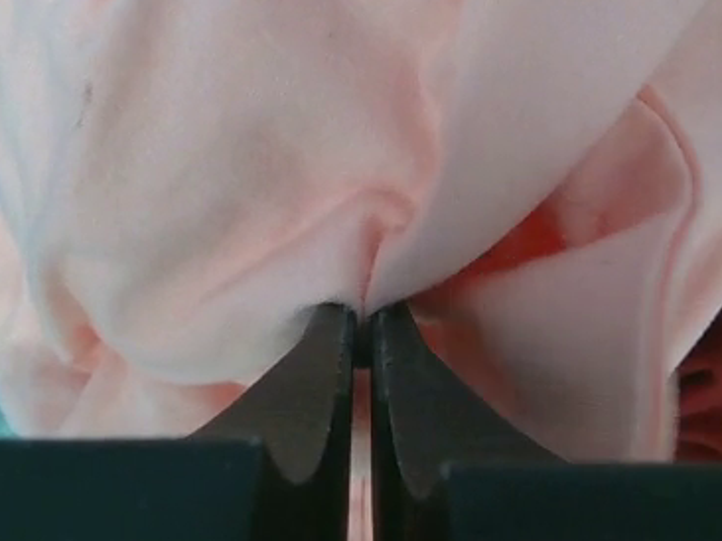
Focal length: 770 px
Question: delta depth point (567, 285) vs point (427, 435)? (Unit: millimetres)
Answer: About 49 millimetres.

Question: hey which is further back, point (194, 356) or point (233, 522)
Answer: Point (194, 356) lies farther out.

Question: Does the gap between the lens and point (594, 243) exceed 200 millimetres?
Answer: Nope

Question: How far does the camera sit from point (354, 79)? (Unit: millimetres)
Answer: About 123 millimetres.

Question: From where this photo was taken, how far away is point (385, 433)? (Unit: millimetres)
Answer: 81 millimetres from the camera.

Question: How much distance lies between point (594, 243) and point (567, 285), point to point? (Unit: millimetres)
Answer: Around 8 millimetres.

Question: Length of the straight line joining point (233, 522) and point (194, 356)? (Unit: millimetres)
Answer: It comes to 116 millimetres.

